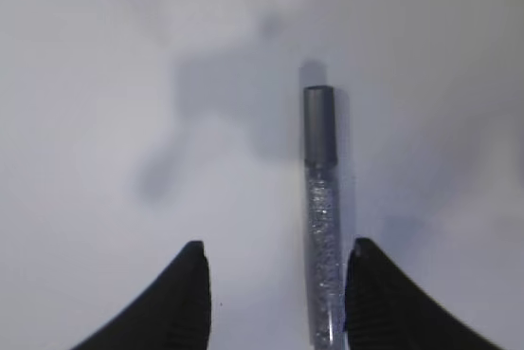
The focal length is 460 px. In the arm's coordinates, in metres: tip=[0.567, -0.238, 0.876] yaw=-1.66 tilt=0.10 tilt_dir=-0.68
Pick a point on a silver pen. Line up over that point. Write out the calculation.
Silver pen: at (322, 222)
Where the gripper would land: (261, 152)
Error right in the picture ~ 0.024 m
Error up in the picture ~ -0.027 m
Picture right, in the arm's axes = (cos(yaw), sin(yaw)) = (cos(-1.66), sin(-1.66)) = (-0.089, -0.996)
Picture up, in the arm's axes = (-sin(yaw), cos(yaw)) = (0.996, -0.089)
Move = error right * picture right + error up * picture up = 0.024 * (-0.089, -0.996) + (-0.027) * (0.996, -0.089) = (-0.029, -0.022) m
Goal = tip + move = (0.567, -0.238) + (-0.029, -0.022) = (0.538, -0.260) m
Distance to move = sqrt((-0.029)**2 + (-0.022)**2) = 0.036 m
Lined up before moving (within 0.02 m)? 0.036 >= 0.02, so no
